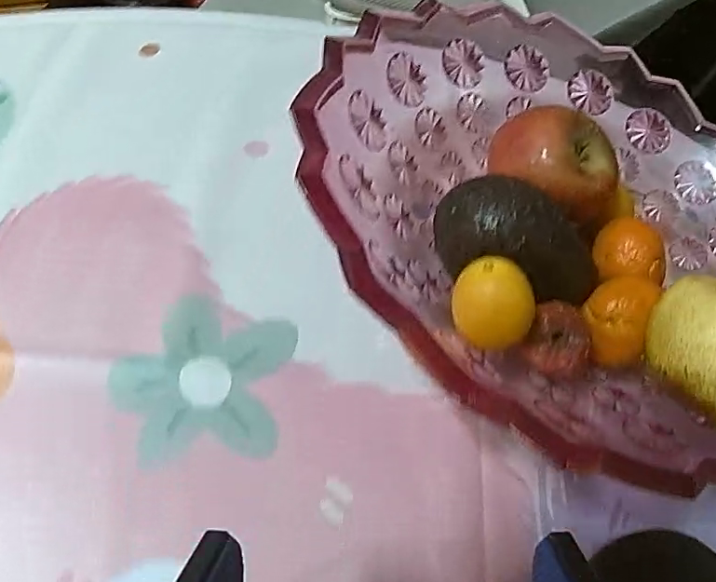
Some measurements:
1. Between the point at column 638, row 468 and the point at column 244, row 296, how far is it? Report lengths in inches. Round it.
7
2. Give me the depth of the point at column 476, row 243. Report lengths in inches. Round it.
9
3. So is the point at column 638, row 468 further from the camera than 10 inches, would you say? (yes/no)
no
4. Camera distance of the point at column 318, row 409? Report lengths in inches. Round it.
9
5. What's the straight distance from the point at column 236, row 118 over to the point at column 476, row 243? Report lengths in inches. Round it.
6
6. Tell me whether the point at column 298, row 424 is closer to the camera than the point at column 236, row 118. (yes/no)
yes
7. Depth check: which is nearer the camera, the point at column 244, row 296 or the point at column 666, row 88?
point at column 244, row 296
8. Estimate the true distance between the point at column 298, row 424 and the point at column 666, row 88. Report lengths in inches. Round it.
11
